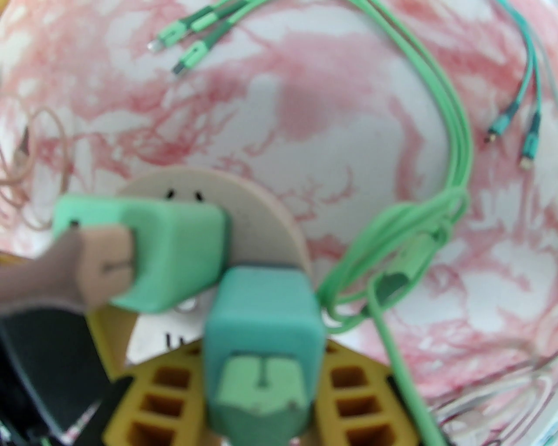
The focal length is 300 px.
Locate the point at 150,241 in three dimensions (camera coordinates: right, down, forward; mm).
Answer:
(-26, 7, 65)

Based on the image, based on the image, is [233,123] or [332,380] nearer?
[332,380]

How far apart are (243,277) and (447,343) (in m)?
0.12

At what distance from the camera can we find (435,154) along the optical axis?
0.11 metres

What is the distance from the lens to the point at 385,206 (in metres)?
0.12

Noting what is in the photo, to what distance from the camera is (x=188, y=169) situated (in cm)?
10.4

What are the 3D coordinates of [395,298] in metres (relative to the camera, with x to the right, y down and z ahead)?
(0.056, 0.036, 0.109)

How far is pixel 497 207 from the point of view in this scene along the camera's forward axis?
0.11 m

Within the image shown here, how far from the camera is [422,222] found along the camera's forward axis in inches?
3.78

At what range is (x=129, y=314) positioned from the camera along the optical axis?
10.1 cm

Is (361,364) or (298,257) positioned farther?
(298,257)

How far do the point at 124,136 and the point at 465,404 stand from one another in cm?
26.0

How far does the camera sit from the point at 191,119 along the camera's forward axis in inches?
5.21

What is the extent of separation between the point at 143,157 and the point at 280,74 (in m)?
0.08

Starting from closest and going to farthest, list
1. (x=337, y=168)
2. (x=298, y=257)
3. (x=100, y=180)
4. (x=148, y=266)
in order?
1. (x=148, y=266)
2. (x=298, y=257)
3. (x=337, y=168)
4. (x=100, y=180)

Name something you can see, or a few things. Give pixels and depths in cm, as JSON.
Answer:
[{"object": "light green plug", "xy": [174, 257], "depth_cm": 6.8}, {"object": "socket", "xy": [257, 204], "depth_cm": 9.9}, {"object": "teal plug", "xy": [261, 313], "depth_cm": 5.9}]

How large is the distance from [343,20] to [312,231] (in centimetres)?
10.6

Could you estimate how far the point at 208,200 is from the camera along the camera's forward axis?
103 millimetres
